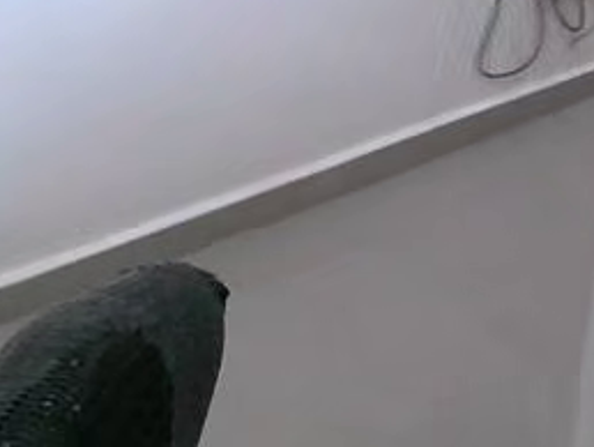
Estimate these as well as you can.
How far from the spot at <79, 418> is the spot at <19, 422>? Give it in mm. Answer in a sentence. -> The straight-line distance between the spot at <19, 422> and the spot at <79, 418> is 5mm.
From the camera, how far is the spot at <141, 388>? Give it in mm. Answer in a sentence. -> From where the picture was taken, the spot at <141, 388> is about 82mm away.
How much distance separates the camera from the spot at <79, 418>? Give it in mm. Answer in a sentence. -> Relative to the camera, the spot at <79, 418> sits at a depth of 77mm.
Based on this photo, what's the distance between the spot at <141, 388> and the spot at <35, 395>? Give it in mm. Answer in a sentence. -> Going straight from the spot at <141, 388> to the spot at <35, 395> covers 9mm.
How far does the spot at <125, 381> lie from the point of view of this shot? Give it in mm. Answer in a sentence. -> The distance from the camera to the spot at <125, 381> is 82mm.
Report the point-to-point distance between the spot at <125, 381> and the spot at <90, 337>. Give it in mm. Answer in a sentence. -> The spot at <90, 337> lies at a distance from the spot at <125, 381> of about 5mm.
